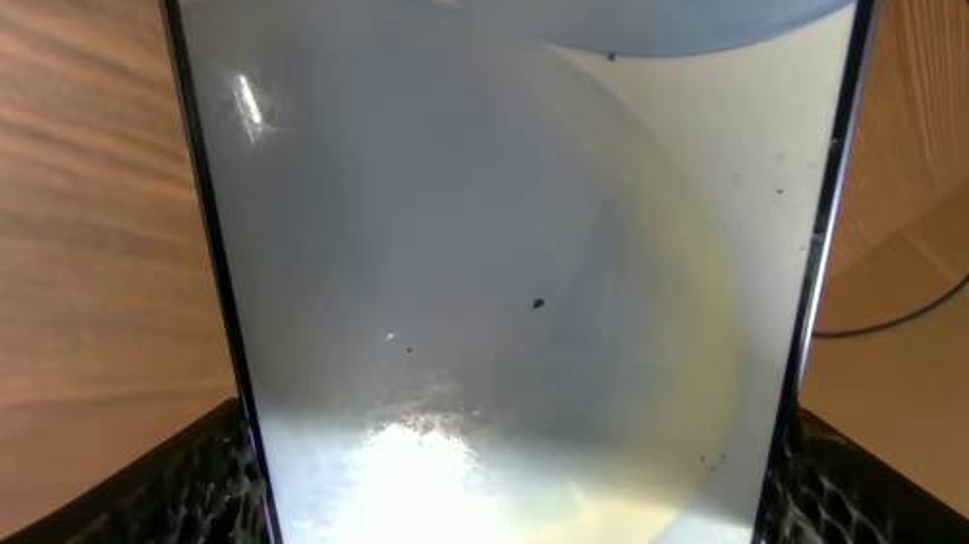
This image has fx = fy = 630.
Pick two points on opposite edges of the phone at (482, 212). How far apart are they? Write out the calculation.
Real span ≈ 7.6 cm
Edge pixels: (203, 212), (834, 212)
Span in pixels = 834 - 203 = 631 px
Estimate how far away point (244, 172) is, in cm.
7.5
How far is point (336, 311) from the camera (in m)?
0.08
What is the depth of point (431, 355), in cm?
8.3
